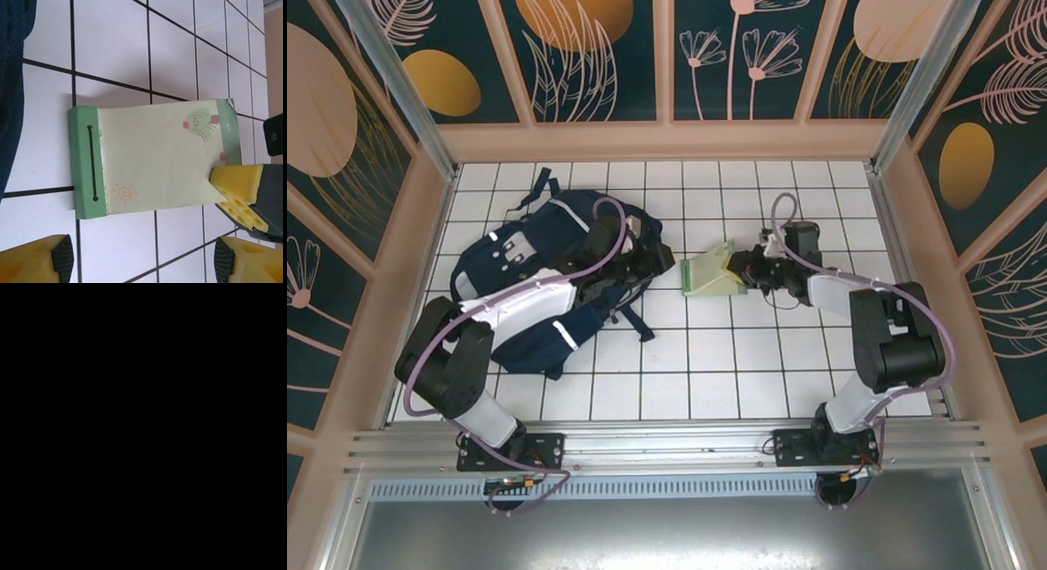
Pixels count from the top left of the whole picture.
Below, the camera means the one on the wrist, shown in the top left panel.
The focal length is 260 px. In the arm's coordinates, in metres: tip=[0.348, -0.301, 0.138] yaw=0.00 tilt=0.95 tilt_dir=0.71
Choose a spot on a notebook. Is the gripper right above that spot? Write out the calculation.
Notebook: at (154, 161)
Going straight down, the gripper lands at: (13, 216)
Error right in the image: about 0.095 m
Error up in the image: about 0.042 m
Image right, in the arm's axes = (cos(yaw), sin(yaw)) = (cos(0.00), sin(0.00)) = (1.000, 0.000)
Image up, in the arm's axes = (-sin(yaw), cos(yaw)) = (0.000, 1.000)
Move = error right * image right + error up * image up = 0.095 * (1.000, 0.000) + 0.042 * (0.000, 1.000) = (0.095, 0.042) m
New position = tip + move = (0.348, -0.301) + (0.095, 0.042) = (0.443, -0.259) m
Length of the move = sqrt(0.095^2 + 0.042^2) = 0.104 m
Lined up (within 0.02 m)? 0.104 >= 0.02, so no
